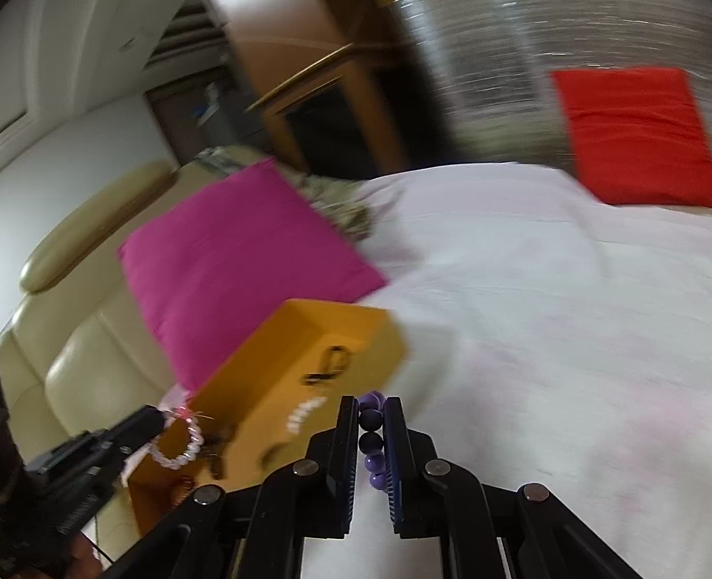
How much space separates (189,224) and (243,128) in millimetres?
4055

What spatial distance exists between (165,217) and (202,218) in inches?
3.57

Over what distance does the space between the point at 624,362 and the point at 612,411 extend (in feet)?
0.184

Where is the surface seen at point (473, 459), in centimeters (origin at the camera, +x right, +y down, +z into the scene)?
(9.6, 13.7, 22.0)

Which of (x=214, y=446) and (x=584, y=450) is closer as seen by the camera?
(x=584, y=450)

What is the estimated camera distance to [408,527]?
6.1 centimetres

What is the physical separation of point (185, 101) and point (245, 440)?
16.173 feet

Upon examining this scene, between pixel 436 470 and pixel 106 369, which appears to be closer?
pixel 436 470

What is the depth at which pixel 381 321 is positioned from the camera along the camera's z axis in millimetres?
315

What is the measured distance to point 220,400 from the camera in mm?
385

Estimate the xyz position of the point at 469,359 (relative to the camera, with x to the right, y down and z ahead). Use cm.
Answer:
(11.6, 7.0, 30.5)

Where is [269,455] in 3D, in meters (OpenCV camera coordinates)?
(-0.093, 0.174, 0.298)

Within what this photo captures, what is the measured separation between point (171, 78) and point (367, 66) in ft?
14.681

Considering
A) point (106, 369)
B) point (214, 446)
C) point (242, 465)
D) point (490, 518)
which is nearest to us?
point (490, 518)

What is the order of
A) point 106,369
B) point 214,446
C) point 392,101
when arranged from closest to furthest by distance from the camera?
point 214,446 → point 106,369 → point 392,101

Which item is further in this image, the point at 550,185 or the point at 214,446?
the point at 550,185

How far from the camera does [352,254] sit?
1.760 feet

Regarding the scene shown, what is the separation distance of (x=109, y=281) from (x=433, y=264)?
68.3cm

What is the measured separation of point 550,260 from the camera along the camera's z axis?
387 millimetres

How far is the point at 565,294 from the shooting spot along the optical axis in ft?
1.058

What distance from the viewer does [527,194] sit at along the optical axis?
1.529ft

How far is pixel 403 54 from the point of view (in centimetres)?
77.6

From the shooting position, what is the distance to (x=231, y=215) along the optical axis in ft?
1.652
